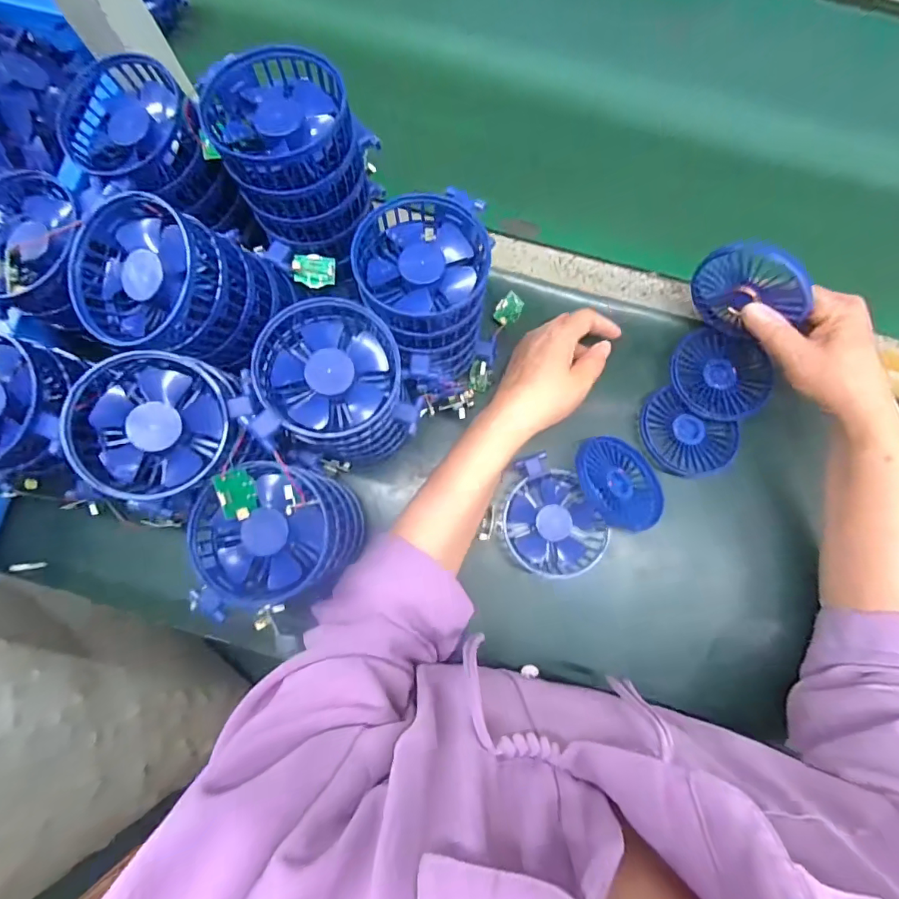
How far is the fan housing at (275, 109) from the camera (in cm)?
30.5
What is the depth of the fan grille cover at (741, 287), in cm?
37.1
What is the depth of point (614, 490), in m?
0.40
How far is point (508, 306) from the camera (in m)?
0.44
